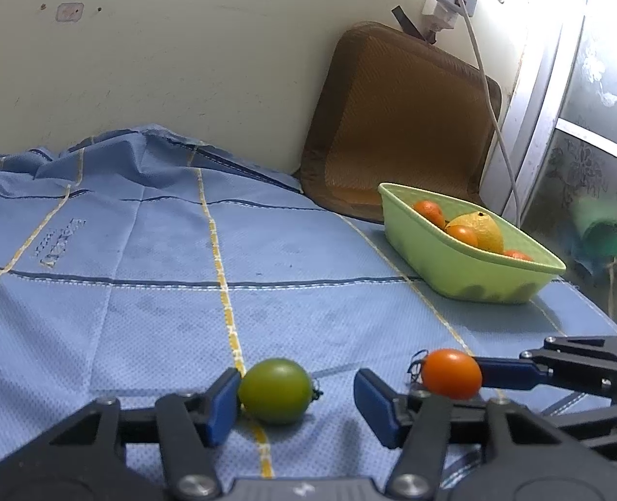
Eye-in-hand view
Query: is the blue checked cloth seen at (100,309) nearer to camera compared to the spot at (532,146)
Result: yes
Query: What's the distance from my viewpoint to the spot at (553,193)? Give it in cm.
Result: 60.3 cm
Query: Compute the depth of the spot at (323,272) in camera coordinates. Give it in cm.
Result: 28.6 cm
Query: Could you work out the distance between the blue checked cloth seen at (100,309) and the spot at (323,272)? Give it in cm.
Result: 16.8 cm
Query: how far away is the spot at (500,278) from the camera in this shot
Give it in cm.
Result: 28.2 cm
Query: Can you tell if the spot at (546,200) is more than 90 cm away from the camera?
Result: no
